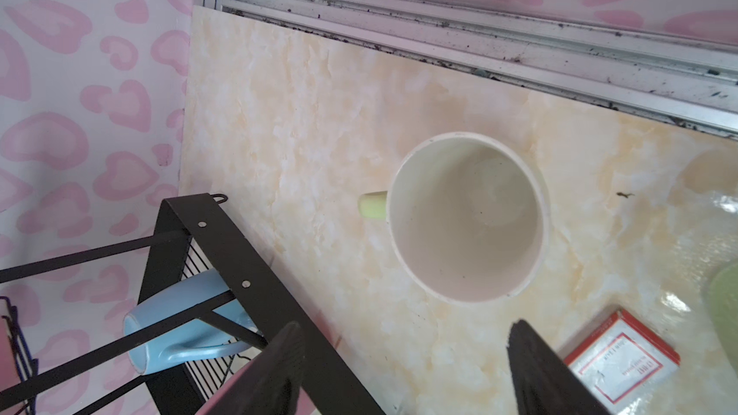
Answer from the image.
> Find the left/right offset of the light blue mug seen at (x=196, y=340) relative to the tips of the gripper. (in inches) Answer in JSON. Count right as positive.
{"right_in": -8.2}
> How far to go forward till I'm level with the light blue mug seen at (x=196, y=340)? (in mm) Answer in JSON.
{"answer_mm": 126}
